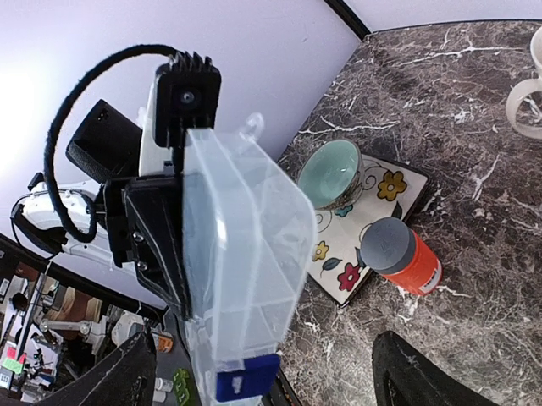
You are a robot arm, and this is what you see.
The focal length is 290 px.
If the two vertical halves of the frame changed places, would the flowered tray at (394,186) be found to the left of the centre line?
yes
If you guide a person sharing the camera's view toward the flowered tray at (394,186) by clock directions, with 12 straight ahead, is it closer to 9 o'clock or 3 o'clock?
3 o'clock
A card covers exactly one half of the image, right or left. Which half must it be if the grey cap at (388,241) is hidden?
right
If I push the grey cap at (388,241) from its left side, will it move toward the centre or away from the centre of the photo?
away from the centre
